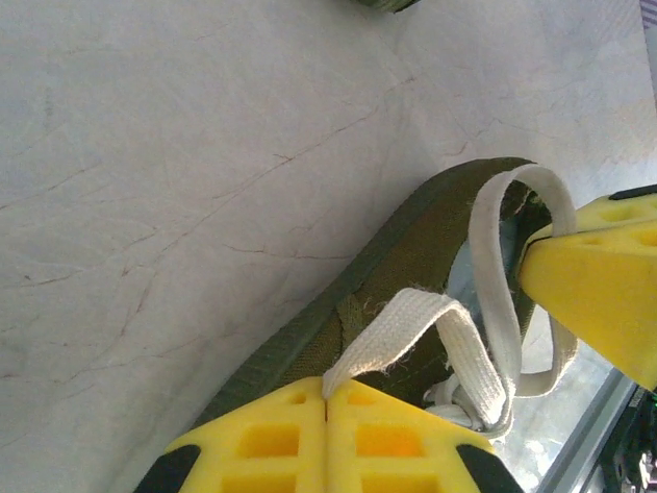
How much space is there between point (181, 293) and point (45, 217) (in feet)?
0.149

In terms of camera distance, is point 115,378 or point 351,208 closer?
point 115,378

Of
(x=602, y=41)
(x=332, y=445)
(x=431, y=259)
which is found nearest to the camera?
(x=332, y=445)

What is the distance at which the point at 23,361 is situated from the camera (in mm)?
109

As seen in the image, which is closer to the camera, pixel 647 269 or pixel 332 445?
pixel 332 445

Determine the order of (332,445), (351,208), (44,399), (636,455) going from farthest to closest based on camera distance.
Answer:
(636,455), (351,208), (44,399), (332,445)

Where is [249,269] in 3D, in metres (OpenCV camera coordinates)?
(-0.030, 0.009, 0.153)

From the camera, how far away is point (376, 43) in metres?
0.203

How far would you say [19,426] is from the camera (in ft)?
0.354

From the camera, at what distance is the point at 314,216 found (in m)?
0.174

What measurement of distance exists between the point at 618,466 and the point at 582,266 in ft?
1.223

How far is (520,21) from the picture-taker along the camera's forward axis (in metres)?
0.300

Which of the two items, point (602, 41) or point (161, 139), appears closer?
point (161, 139)

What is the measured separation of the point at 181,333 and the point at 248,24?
0.391 ft

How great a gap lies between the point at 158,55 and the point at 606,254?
0.145 m

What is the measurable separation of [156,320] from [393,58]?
16.9 cm

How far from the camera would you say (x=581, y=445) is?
0.328 m

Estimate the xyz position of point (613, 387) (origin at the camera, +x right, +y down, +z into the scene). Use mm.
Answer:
(263, 130, 376)

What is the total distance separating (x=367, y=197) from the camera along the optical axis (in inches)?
7.60

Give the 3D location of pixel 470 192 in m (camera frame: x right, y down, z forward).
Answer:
(0.061, -0.023, 0.176)

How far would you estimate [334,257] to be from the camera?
179 mm

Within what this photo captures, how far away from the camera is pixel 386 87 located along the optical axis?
0.206m

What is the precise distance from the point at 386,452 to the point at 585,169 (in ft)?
1.239
